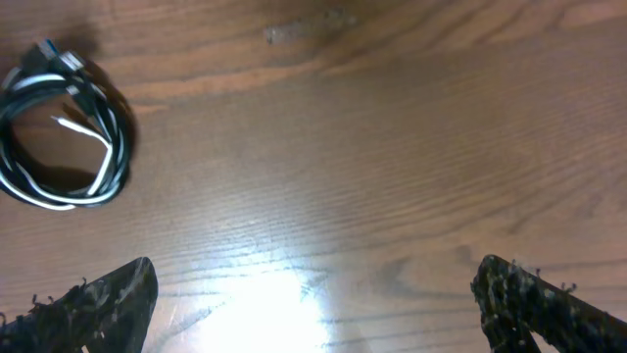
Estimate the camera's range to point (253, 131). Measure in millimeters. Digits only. 287
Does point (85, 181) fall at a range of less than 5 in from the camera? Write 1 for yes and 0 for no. 0
